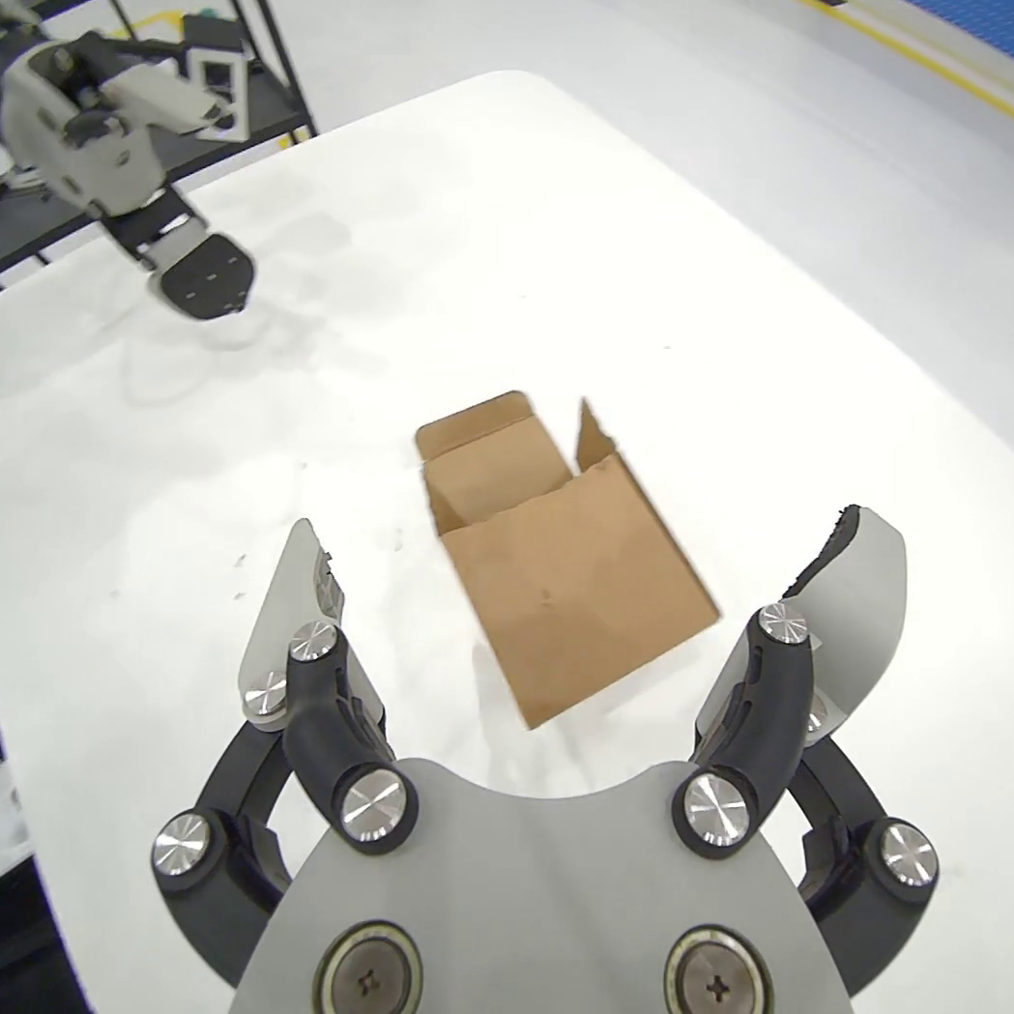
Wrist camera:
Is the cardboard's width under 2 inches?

no

